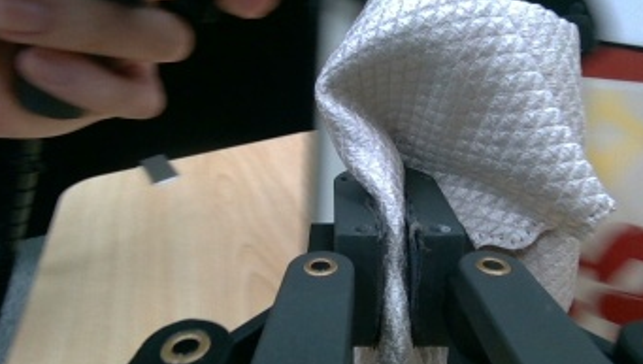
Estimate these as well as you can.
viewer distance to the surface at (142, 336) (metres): 0.22
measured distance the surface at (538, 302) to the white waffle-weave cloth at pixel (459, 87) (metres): 0.04
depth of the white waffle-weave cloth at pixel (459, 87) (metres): 0.08
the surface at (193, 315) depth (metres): 0.23
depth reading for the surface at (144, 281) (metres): 0.26
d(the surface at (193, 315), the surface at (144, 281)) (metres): 0.05
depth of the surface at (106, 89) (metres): 0.14
